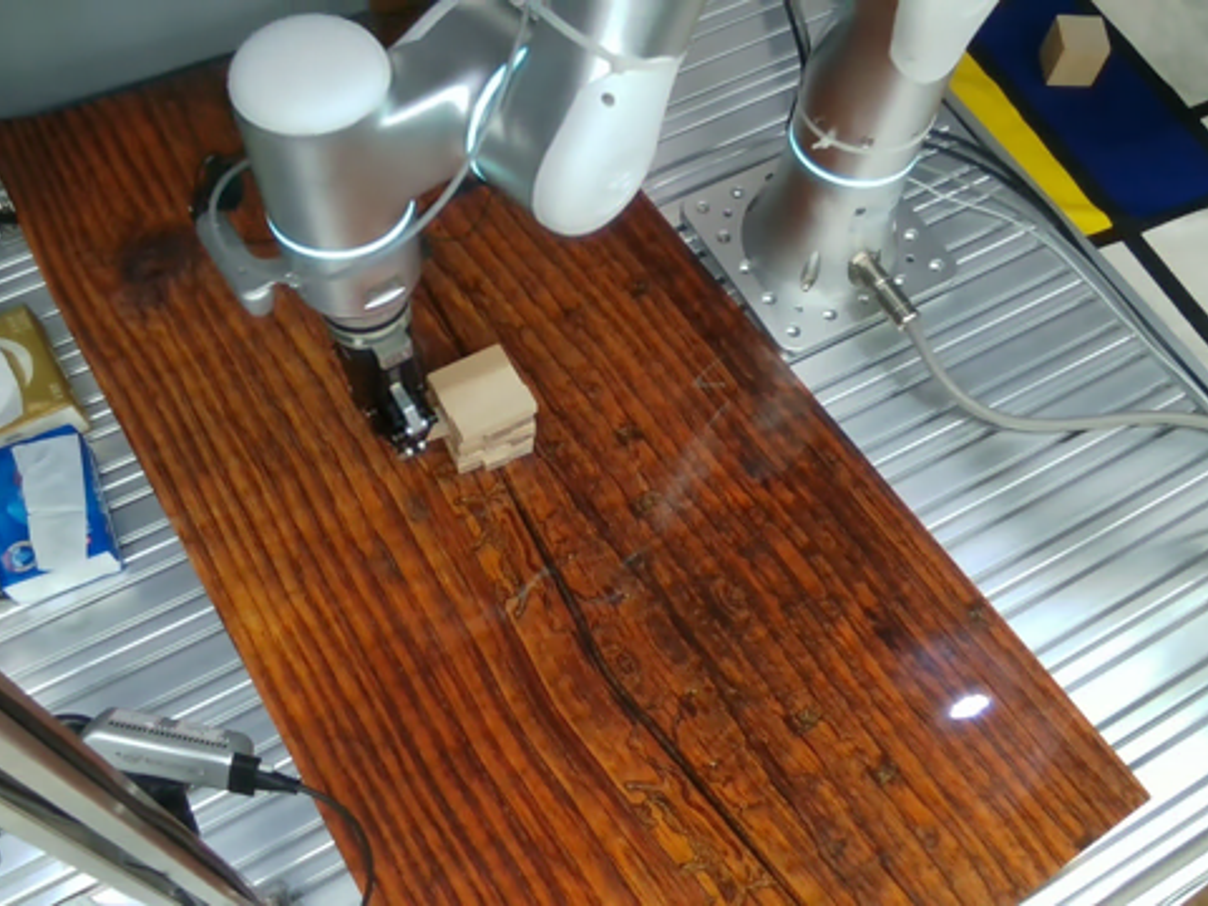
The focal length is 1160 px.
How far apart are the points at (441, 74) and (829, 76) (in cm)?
44.3
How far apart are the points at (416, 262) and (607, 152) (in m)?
0.194
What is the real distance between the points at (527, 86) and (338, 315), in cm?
22.5
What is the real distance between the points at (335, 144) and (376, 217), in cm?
7.4
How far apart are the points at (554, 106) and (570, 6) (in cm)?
5.7
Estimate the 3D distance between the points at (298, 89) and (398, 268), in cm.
18.1
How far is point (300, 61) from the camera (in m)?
0.642
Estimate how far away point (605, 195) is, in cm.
72.5
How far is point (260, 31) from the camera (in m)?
0.649
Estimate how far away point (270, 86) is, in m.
0.647
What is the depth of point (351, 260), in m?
0.775
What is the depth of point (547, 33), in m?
0.683
